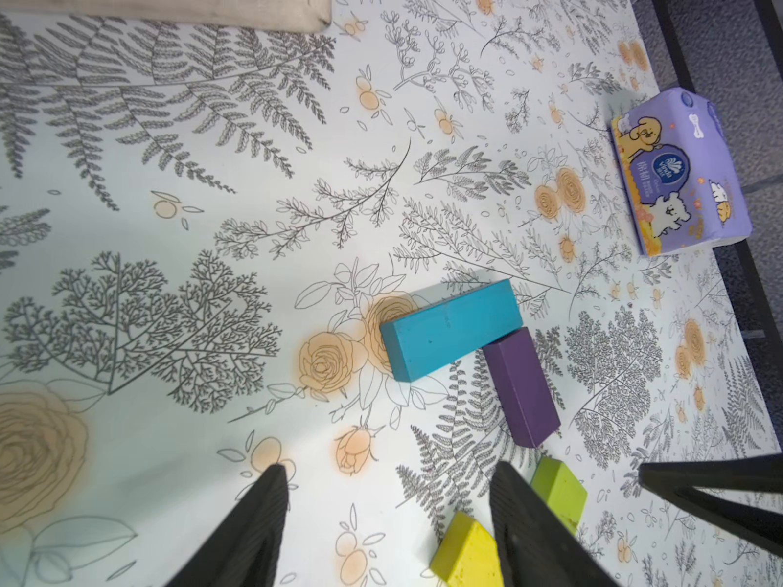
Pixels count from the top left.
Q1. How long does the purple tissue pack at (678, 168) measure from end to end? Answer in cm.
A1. 13.4 centimetres.

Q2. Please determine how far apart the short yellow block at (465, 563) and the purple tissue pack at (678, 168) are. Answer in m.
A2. 0.345 metres.

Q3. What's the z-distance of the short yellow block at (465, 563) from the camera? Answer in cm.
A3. 15.4 centimetres.

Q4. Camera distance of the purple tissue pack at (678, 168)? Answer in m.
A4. 0.293 metres.

